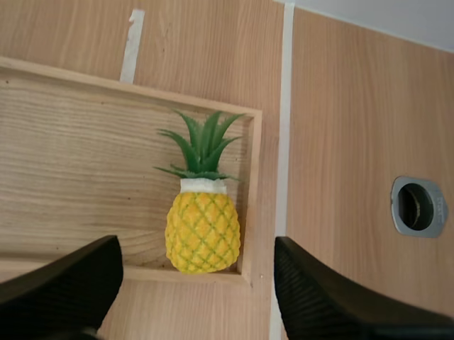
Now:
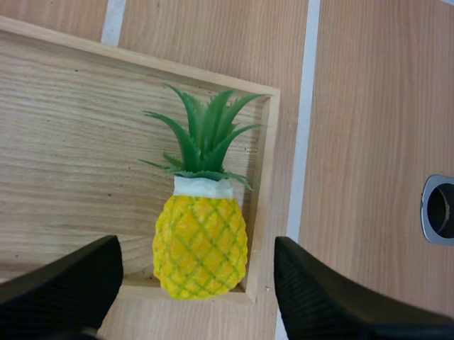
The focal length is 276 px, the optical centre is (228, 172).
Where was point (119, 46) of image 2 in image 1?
[134, 83]
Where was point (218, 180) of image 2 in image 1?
[214, 179]
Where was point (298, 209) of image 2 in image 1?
[283, 208]
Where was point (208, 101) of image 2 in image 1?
[205, 120]
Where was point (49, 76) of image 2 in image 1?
[82, 108]
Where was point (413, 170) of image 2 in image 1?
[382, 172]
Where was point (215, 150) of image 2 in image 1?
[211, 156]
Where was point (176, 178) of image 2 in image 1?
[181, 180]
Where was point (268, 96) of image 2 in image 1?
[252, 116]
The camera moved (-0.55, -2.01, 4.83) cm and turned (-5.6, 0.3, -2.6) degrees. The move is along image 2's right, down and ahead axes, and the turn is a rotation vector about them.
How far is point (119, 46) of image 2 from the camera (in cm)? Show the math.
In image 1: (134, 83)
Lens distortion: small
Without the rotation = (134, 83) rotated by (5.6, -0.3, 2.6) degrees = (134, 48)
Parallax in x = 134 - 119 = 15 px
Pixels from centre = 134 - 228 = -94 px
Depth = (focal length * move right - pixels from centre * move ahead) / parallax = (276 * (-0.55) - (-94) * 4.83) / 15 = (-151.8 - (-454.02)) / 15 = 302.22 / 15 = 20.1 cm
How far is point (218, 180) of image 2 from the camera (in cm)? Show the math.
In image 1: (214, 179)
Lens distortion: small
Without the rotation = (214, 179) rotated by (5.6, -0.3, 2.6) degrees = (213, 151)
Parallax in y = 151 - 180 = -29 px
Pixels from centre = 151 - 172 = -21 px
Depth = (focal length * move down - pixels from centre * move ahead) / parallax = (276 * (-2.01) - (-21) * 4.83) / (-29) = (-554.76 - (-101.43)) / (-29) = -453.33 / (-29) = 15.6 cm
